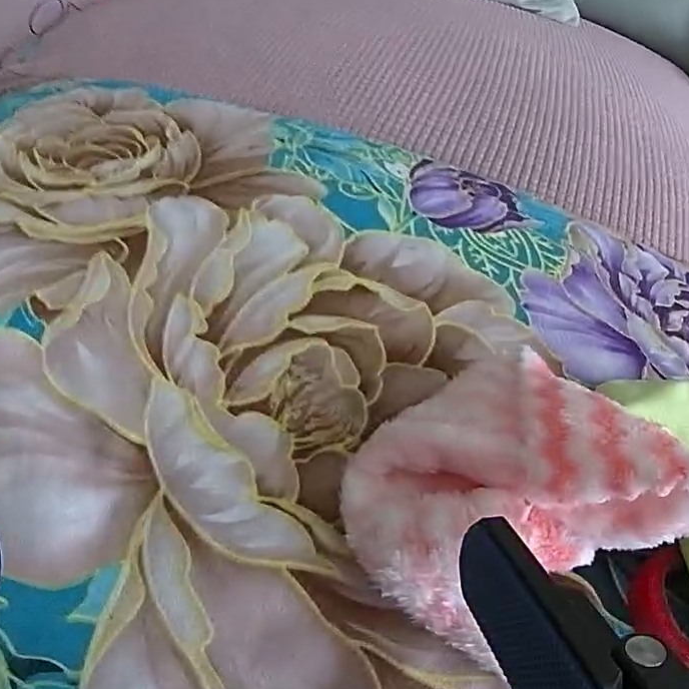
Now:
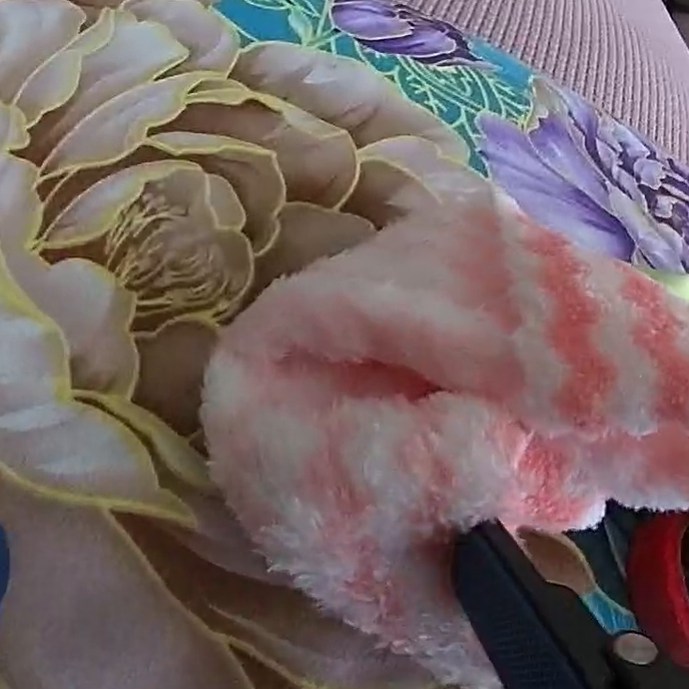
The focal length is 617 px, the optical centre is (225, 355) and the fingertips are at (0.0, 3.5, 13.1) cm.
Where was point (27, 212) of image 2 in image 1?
[214, 380]
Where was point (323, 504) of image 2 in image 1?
[412, 554]
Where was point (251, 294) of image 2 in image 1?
[367, 432]
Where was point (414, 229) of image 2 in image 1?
[469, 380]
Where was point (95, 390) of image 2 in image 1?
[273, 496]
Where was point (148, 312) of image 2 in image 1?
[302, 446]
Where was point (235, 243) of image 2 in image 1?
[354, 397]
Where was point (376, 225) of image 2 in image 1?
[447, 376]
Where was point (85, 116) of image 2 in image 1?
[243, 306]
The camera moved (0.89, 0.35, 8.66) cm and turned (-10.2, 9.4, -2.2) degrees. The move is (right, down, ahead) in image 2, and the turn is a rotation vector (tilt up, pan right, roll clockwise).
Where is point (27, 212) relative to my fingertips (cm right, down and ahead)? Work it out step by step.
In image 1: (214, 380)
Lens distortion: too large to triangulate
Depth ≈ 15.8 cm
Right of the camera ≈ -5.4 cm
Down from the camera ≈ -3.9 cm
From the fingertips = (right, down, depth) - fingertips = (-5.4, -3.9, 15.8) - (0.0, 3.5, 13.1) = (-5.4, -7.4, 2.7) cm
Between the fingers? no
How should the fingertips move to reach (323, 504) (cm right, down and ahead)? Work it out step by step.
In image 1: (412, 554)
Lens distortion: too large to triangulate
Depth ≈ 10.7 cm
Right of the camera ≈ 1.8 cm
Down from the camera ≈ 2.7 cm
From the fingertips = (right, down, depth) - fingertips = (1.8, 2.7, 10.7) - (0.0, 3.5, 13.1) = (1.8, -0.8, -2.4) cm
Between the fingers? maybe
